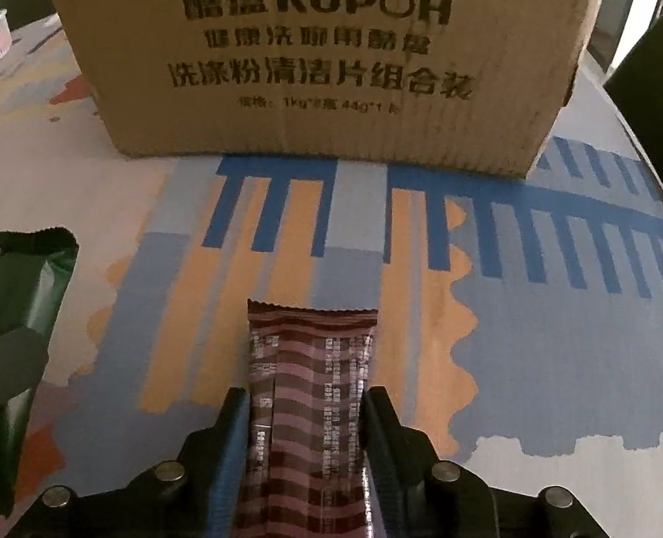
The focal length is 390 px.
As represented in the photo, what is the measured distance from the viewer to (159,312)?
14.9 cm

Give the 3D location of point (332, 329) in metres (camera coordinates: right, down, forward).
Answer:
(0.000, 0.021, 0.133)

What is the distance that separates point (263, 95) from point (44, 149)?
7.41 inches

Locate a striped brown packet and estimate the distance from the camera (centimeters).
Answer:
(308, 452), 10.6 centimeters

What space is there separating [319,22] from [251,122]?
64 millimetres

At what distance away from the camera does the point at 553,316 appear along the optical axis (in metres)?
0.148

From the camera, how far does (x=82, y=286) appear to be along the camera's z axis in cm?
15.6

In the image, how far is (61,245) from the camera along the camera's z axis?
96 mm

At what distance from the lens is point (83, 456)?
11.4 centimetres

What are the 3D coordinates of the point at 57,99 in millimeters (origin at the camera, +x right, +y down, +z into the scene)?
(-242, -159, 264)

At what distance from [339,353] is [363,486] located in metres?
0.044

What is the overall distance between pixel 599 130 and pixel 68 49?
0.554 meters

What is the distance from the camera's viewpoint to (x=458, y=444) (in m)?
0.122

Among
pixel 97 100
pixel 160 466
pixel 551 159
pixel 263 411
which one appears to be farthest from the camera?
pixel 551 159

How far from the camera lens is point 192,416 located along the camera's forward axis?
0.126 metres

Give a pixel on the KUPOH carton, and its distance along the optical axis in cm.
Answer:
(327, 22), 12.9 cm

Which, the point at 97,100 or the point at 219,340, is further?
the point at 97,100

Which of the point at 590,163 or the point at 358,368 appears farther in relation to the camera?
the point at 590,163

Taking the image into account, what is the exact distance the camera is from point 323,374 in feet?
0.401
